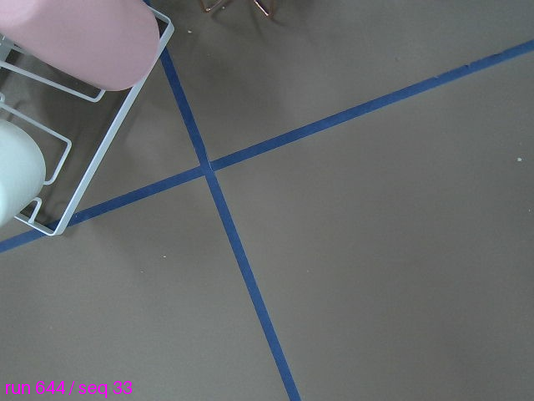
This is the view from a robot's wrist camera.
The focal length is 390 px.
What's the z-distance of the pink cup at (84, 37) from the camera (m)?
0.240 m

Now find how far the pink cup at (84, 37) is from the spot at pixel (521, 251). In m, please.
0.407 m

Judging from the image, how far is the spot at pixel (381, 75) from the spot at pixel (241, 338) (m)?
0.284 m

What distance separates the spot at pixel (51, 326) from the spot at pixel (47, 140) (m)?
0.179 m

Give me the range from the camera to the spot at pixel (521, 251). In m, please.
0.371 m

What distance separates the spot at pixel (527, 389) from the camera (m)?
0.372 m

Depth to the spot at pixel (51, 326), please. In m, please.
0.372 m

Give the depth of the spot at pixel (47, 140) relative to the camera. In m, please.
0.369 m

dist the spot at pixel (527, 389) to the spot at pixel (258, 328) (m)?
0.267 m

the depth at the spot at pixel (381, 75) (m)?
0.370 m

